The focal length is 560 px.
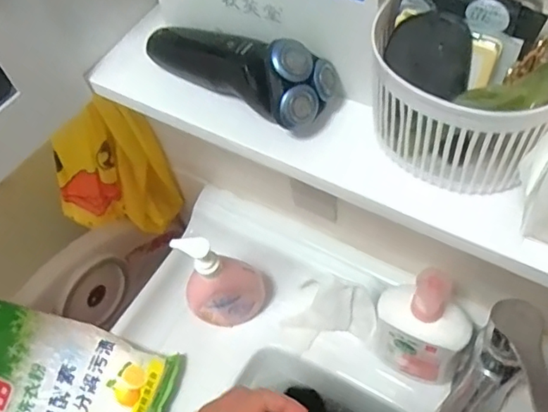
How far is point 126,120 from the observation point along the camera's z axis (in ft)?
2.27

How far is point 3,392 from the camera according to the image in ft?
1.99

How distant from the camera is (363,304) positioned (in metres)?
0.66

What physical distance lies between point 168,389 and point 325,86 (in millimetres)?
434

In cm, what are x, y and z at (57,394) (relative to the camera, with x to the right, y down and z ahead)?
(-23.8, 20.6, 61.5)

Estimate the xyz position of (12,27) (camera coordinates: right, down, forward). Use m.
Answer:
(-0.177, -0.120, 0.379)

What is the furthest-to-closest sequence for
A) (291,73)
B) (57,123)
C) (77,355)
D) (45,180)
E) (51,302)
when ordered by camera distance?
(45,180) → (51,302) → (77,355) → (57,123) → (291,73)

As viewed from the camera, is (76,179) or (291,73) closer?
(291,73)

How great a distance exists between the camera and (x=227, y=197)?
73.6cm

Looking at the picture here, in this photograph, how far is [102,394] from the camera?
24.37 inches

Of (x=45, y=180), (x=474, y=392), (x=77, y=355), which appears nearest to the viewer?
(x=474, y=392)

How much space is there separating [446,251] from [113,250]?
1.463 feet

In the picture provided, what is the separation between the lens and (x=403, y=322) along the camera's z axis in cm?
56.6

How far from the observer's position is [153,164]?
754 millimetres

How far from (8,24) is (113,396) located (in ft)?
1.35

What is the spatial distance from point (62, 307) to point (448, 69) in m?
0.61

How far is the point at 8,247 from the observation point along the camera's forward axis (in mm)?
923

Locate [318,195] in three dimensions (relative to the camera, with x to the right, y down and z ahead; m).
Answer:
(0.050, -0.012, 0.638)

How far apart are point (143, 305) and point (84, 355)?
0.316 feet

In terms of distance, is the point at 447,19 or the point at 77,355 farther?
the point at 77,355

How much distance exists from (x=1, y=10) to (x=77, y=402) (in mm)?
424

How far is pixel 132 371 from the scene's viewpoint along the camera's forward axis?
63.5 centimetres

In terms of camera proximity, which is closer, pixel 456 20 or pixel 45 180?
pixel 456 20
